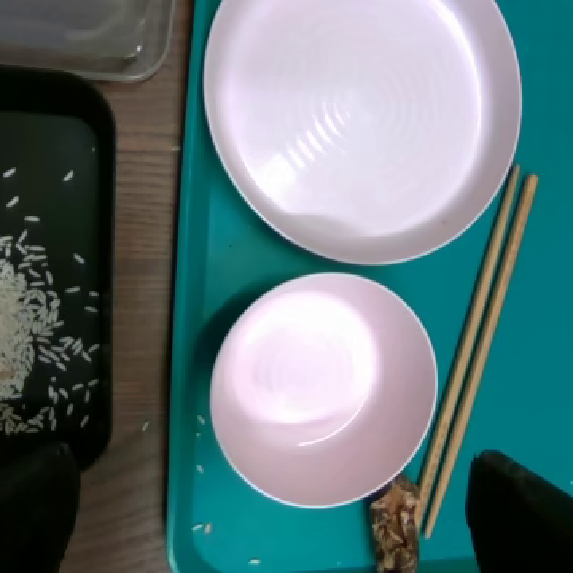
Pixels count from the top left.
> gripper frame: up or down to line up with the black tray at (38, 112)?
Up.
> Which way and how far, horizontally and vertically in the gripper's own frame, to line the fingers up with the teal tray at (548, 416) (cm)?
Right: 19 cm and down: 16 cm.
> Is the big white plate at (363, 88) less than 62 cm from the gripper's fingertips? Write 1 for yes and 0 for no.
1
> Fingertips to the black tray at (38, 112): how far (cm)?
24 cm.
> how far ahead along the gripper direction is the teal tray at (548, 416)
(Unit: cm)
20 cm.
